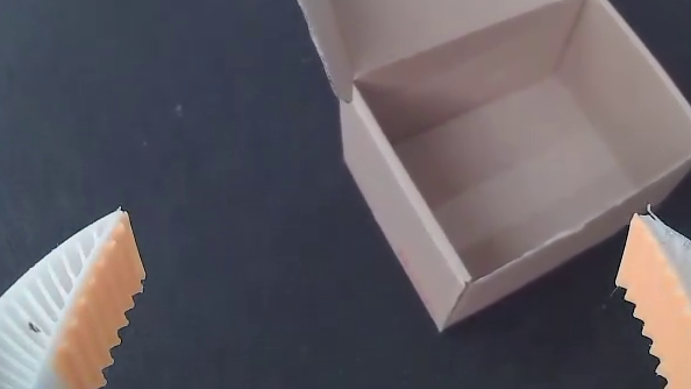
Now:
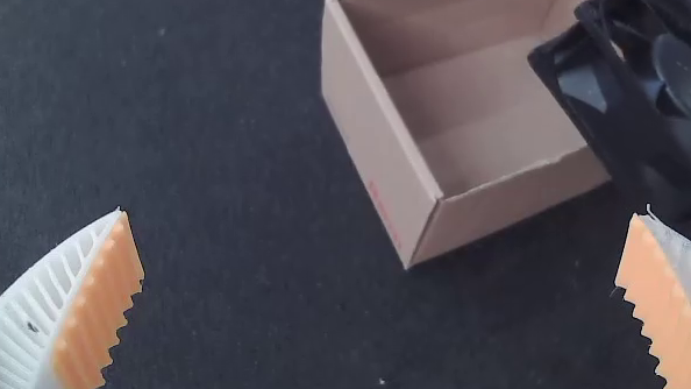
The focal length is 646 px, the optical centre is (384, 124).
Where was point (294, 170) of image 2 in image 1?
[324, 243]
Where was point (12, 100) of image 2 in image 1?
[35, 189]
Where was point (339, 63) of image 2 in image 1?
[358, 141]
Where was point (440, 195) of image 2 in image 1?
[468, 278]
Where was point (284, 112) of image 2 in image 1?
[308, 184]
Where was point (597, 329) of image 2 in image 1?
[625, 367]
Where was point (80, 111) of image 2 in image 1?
[106, 197]
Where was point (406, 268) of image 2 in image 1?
[441, 330]
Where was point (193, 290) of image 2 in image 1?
[238, 368]
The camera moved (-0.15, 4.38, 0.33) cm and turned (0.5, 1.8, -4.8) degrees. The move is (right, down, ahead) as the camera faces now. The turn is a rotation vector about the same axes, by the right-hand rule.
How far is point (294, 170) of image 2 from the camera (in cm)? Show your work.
In image 1: (324, 243)
Lens distortion: small
Corrected for the turn = (324, 243) rotated by (-0.5, -1.8, 4.8) degrees = (293, 243)
Shift in y = 243 - 170 = 73 px
Pixels from centre = 243 - 124 = 119 px
Depth = (focal length * move down - pixels from centre * move ahead) / shift = (646 * 4.38 - 119 * 0.33) / 73 = (2829.48 - 39.27) / 73 = 2790.21 / 73 = 38.2 cm
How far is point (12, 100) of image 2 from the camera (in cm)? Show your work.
In image 1: (35, 189)
Lens distortion: too large to triangulate
Depth by eye ~ 37.2 cm
